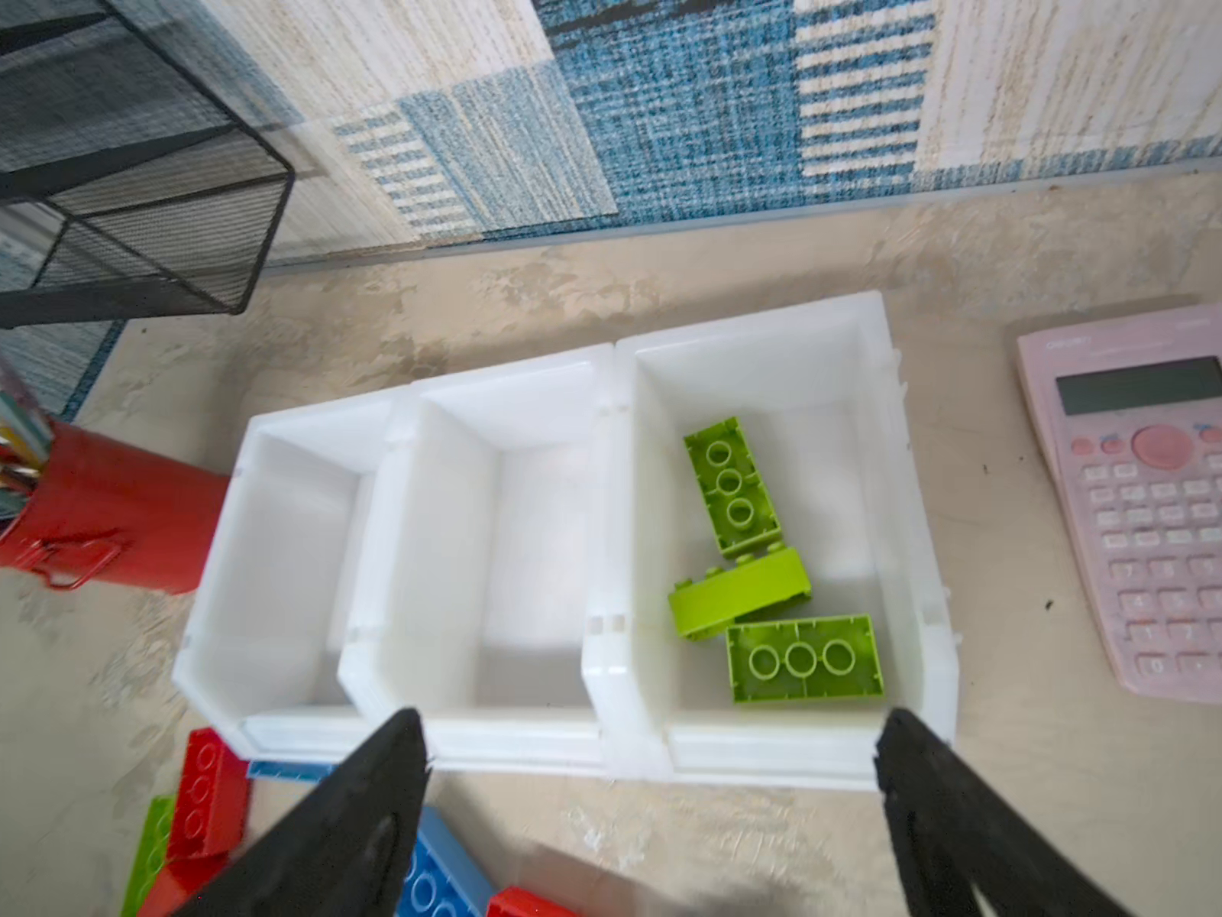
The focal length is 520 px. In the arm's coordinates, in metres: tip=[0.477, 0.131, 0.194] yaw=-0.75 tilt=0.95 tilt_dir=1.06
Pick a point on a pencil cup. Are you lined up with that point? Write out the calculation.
Pencil cup: pixel (112, 517)
Where the gripper would land, going straight down: (749, 731)
Gap right in the picture ≈ -0.397 m
Gap up in the picture ≈ 0.115 m
Picture right, in the arm's axes = (cos(yaw), sin(yaw)) = (cos(-0.75), sin(-0.75)) = (0.732, -0.682)
Picture up, in the arm's axes = (-sin(yaw), cos(yaw)) = (0.682, 0.732)
Move = gap right × picture right + gap up × picture up = -0.397 × (0.732, -0.682) + 0.115 × (0.682, 0.732) = (-0.212, 0.355) m
Target = tip + move = (0.477, 0.131) + (-0.212, 0.355) = (0.265, 0.486) m
Distance to move = √((-0.212)² + 0.355²) = 0.413 m
Lined up (within 0.02 m)? 0.413 ≥ 0.02, so no
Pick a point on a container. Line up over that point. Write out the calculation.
Container: pixel (919, 571)
Where the gripper would land, going straight down: (749, 731)
Gap right in the picture ≈ 0.066 m
Gap up in the picture ≈ 0.046 m
Picture right, in the arm's axes = (cos(yaw), sin(yaw)) = (cos(-0.75), sin(-0.75)) = (0.732, -0.682)
Picture up, in the arm's axes = (-sin(yaw), cos(yaw)) = (0.682, 0.732)
Move = gap right × picture right + gap up × picture up = 0.066 × (0.732, -0.682) + 0.046 × (0.682, 0.732) = (0.080, -0.011) m
Target = tip + move = (0.477, 0.131) + (0.080, -0.011) = (0.557, 0.120) m
Distance to move = √(0.080² + (-0.011)²) = 0.081 m
Lined up before moving (within 0.02 m)? 0.081 ≥ 0.02, so no
